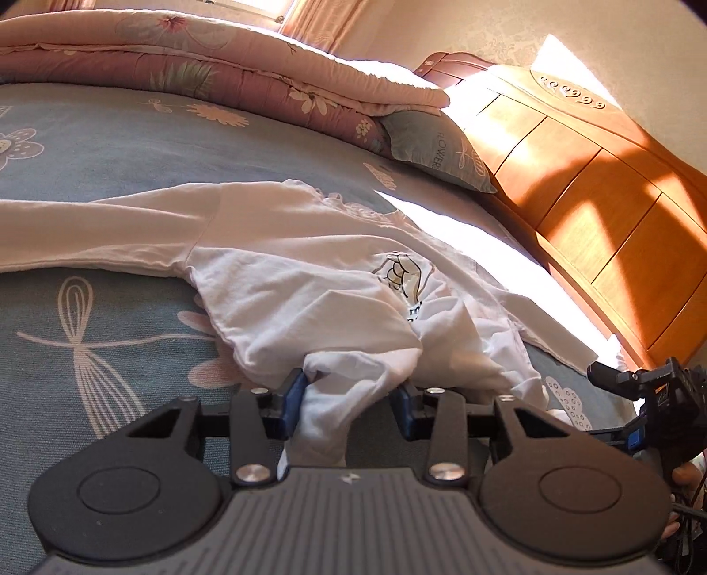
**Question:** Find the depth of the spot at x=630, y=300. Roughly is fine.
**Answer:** roughly 26 inches

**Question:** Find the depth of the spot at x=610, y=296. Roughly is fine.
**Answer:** roughly 27 inches

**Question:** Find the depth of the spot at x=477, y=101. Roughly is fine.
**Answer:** roughly 45 inches

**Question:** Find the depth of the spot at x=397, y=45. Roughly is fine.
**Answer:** roughly 68 inches

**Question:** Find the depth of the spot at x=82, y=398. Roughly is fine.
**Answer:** roughly 5 inches

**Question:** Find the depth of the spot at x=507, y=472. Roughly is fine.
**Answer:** roughly 2 inches

